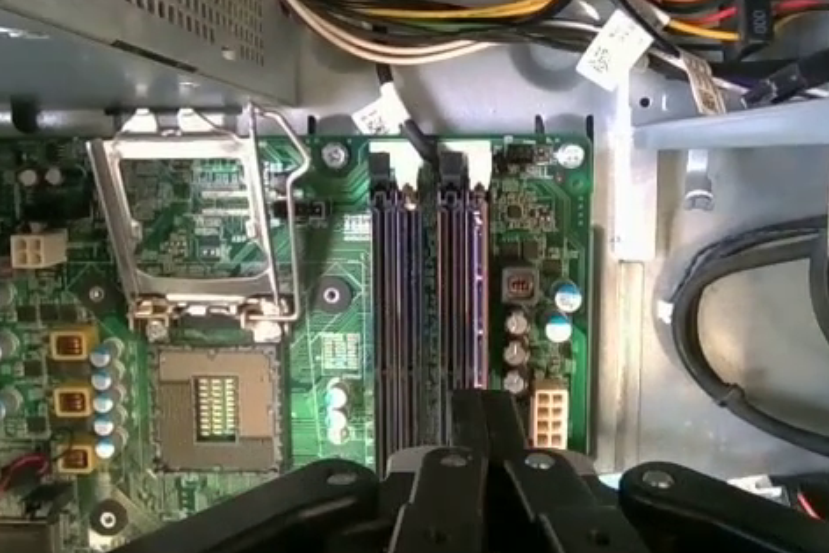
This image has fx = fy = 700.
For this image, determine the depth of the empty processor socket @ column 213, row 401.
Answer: 221 millimeters
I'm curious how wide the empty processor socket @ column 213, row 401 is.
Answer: 38 millimeters
